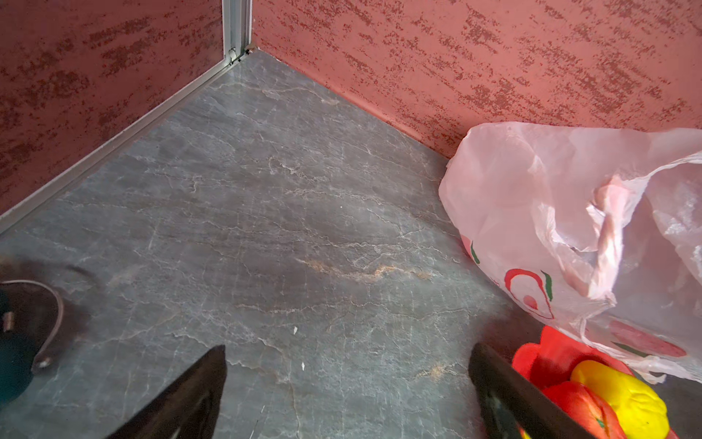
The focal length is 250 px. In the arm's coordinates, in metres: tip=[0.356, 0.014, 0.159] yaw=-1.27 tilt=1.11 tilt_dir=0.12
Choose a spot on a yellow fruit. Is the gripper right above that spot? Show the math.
Yellow fruit: pixel (640, 409)
Spot straight below the gripper: (284, 384)
Gap right in the image ~ 0.337 m
Gap up in the image ~ -0.020 m
Image right, in the arm's axes = (cos(yaw), sin(yaw)) = (cos(-1.27), sin(-1.27)) = (0.296, -0.955)
Image up, in the arm's axes = (-sin(yaw), cos(yaw)) = (0.955, 0.296)
Move = gap right * image right + gap up * image up = 0.337 * (0.296, -0.955) + (-0.020) * (0.955, 0.296) = (0.081, -0.328) m
Target = tip + move = (0.356, 0.014) + (0.081, -0.328) = (0.437, -0.314) m
Distance to move = sqrt(0.081**2 + (-0.328)**2) = 0.338 m
Lined up (within 0.02 m)? 0.338 >= 0.02, so no
